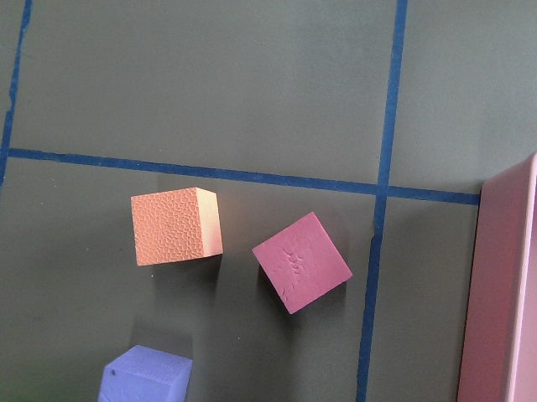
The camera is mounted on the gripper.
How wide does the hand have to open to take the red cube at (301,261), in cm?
Best guess: 6.0 centimeters.

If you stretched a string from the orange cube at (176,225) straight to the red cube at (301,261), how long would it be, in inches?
Roughly 4.3 inches.

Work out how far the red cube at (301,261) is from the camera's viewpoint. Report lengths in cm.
About 31.5 centimeters from the camera.

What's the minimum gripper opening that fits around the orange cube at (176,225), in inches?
The orange cube at (176,225): about 3.1 inches.

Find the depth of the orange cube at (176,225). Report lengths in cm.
I'd say 32.8 centimeters.

